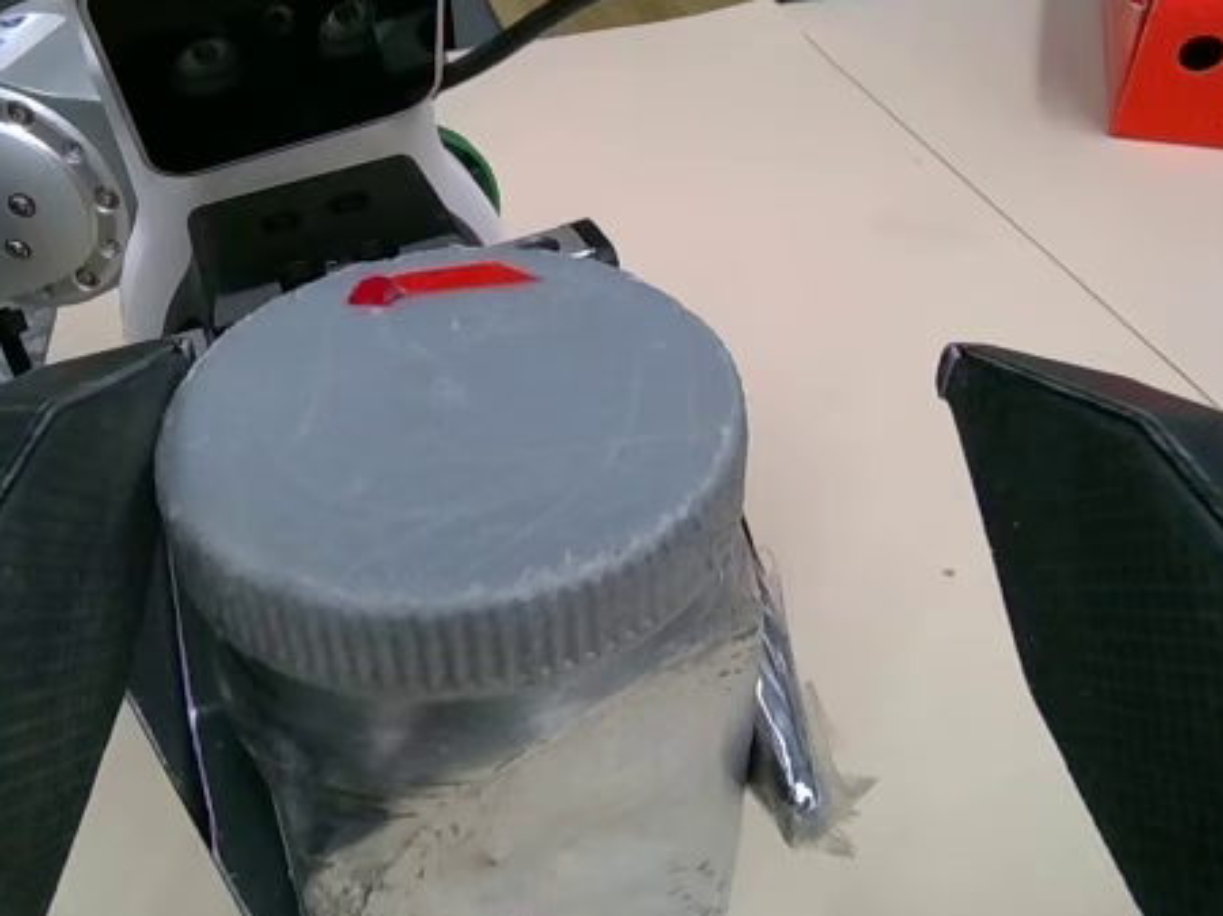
gripper opening for the grey ribbed lid: 1.6 inches
camera depth of the grey ribbed lid: 2.8 inches
